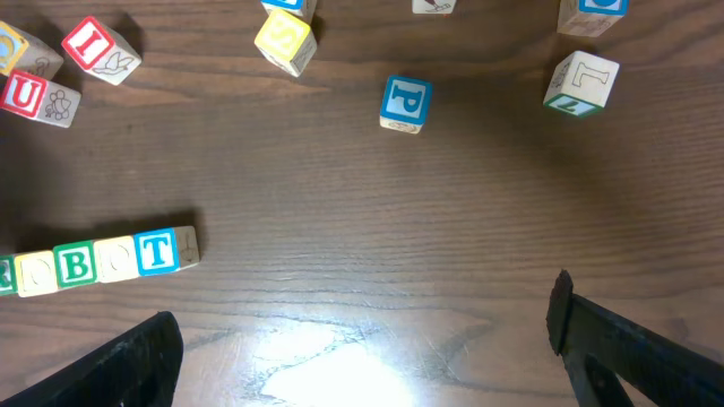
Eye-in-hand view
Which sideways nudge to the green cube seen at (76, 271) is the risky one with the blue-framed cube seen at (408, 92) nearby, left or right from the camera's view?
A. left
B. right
B.
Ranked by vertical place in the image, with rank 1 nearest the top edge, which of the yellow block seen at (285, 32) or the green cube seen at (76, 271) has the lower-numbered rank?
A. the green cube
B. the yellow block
B.
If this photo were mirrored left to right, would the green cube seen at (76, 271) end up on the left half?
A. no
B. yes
A.
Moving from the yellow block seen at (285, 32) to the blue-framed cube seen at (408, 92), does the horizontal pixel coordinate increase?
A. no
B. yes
B.
